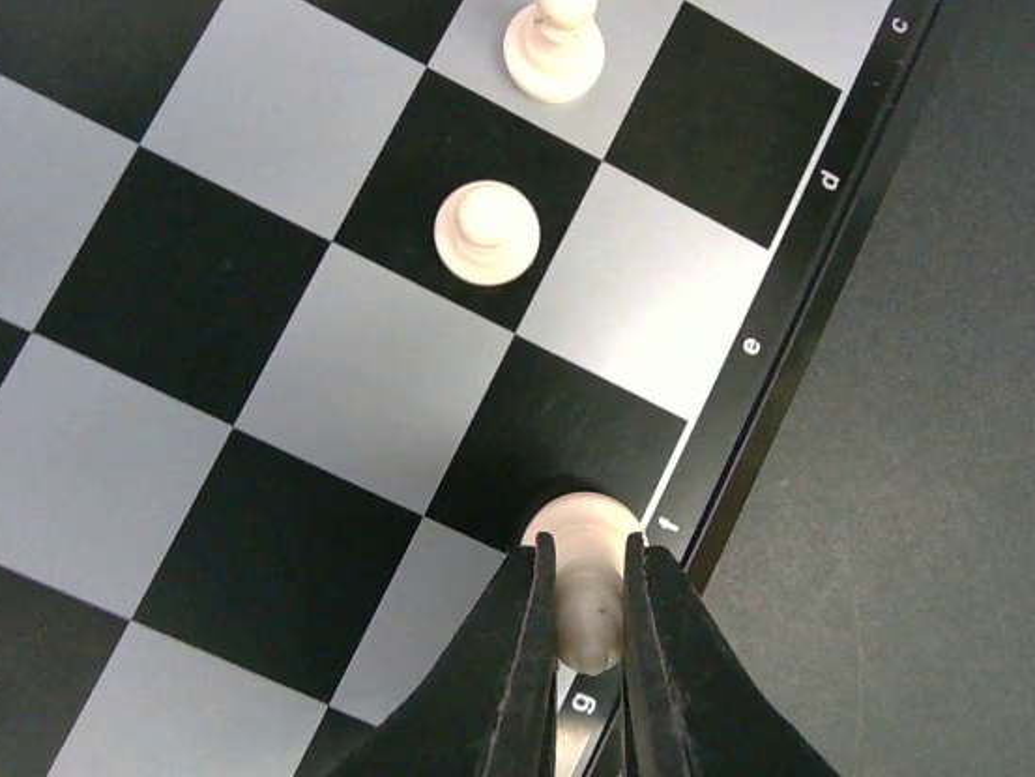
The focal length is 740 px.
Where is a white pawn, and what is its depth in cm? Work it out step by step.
Position in the image: (554, 51)
Edges: (506, 35), (601, 35)
Span in pixels = 601 − 506 = 95 px
Real span ≈ 1.5 cm
Distance from the camera = focal length × real span ÷ span in pixels = 740 × 1.5 ÷ 95 = 11.7 cm
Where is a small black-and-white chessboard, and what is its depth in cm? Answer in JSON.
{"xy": [276, 440], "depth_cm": 11.0}
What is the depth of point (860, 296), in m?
0.142
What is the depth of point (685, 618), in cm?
7.0
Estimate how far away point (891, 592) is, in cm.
14.1
